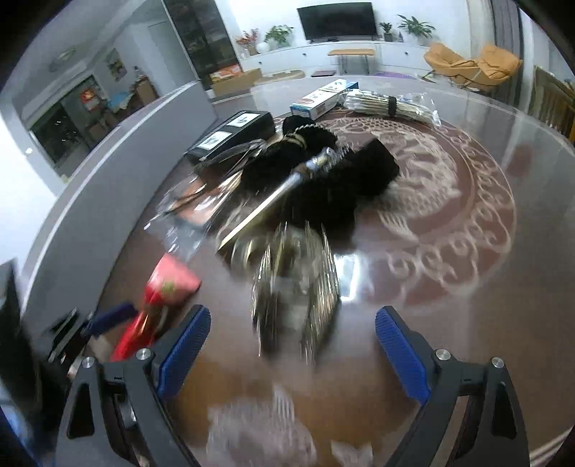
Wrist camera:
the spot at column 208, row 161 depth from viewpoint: 20.4 centimeters
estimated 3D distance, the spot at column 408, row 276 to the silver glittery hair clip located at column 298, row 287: 7.5 centimeters
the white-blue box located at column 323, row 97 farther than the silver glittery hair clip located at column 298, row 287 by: 13.4 centimeters
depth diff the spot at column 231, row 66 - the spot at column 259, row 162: 201.8 centimeters
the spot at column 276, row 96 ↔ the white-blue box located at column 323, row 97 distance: 15.3 centimeters
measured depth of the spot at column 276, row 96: 37.8 centimeters
